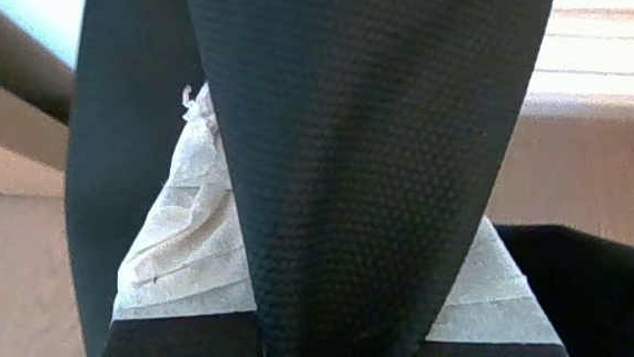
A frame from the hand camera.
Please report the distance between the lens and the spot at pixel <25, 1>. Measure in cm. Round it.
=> 54cm.
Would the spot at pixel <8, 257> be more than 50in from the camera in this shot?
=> Nope.
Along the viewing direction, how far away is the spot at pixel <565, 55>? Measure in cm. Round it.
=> 81cm.
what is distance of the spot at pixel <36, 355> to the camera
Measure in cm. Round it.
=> 84cm.
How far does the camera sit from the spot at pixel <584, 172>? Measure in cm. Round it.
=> 86cm.
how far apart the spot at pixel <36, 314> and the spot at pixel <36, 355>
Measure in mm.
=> 47mm.
